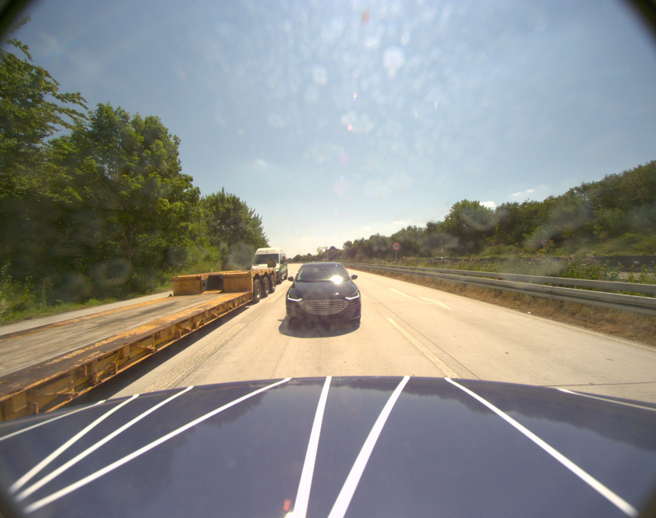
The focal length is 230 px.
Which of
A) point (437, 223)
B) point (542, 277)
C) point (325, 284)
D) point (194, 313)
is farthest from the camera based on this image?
point (437, 223)

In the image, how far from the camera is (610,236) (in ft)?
60.4

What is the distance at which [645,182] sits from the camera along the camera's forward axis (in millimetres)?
17120

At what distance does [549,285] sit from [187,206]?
62.9ft

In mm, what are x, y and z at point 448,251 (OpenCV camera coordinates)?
(20083, -1694, 38761)

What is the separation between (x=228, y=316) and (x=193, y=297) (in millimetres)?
2586

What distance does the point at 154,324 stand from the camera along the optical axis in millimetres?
4497

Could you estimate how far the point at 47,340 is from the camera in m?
3.82

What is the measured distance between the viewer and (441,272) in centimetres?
1174

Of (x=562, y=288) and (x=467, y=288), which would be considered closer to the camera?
(x=562, y=288)

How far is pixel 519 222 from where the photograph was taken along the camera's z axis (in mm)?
27475

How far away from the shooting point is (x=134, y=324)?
4.62m

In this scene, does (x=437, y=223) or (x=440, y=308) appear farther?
(x=437, y=223)

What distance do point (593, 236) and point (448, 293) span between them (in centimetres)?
2020

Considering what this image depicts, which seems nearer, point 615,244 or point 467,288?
point 467,288

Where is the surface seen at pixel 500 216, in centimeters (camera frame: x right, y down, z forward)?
(2329, -614, 3129)

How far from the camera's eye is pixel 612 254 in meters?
16.4

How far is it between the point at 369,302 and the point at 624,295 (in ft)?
20.0

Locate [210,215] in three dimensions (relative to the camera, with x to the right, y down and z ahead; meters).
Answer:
(-16.87, -6.58, 32.67)

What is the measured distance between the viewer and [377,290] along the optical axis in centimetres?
1169

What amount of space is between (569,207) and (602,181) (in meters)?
3.23

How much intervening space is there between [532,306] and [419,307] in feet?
9.80

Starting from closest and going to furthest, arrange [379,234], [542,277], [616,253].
[542,277] → [616,253] → [379,234]
